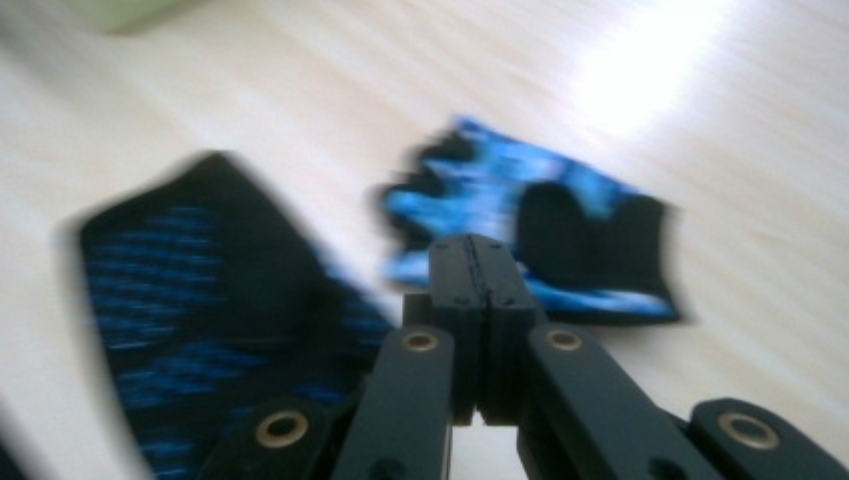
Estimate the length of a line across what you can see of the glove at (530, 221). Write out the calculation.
Real span ≈ 12.4 cm
Endpoints: (385, 188), (660, 252)
Span in pixels = √((660 - 385)² + (252 - 188)²) = 282 px
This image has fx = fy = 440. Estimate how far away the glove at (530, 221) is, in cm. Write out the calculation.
Depth = focal length × real span / span in pixels = 440 × 12.4 / 282 = 19.3 cm
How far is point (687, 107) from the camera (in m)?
0.246
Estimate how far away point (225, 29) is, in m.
0.235
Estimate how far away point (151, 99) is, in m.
0.207
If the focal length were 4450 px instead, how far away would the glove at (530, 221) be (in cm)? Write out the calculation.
Depth = focal length × real span / span in pixels = 4450 × 12.4 / 282 = 195.7 cm
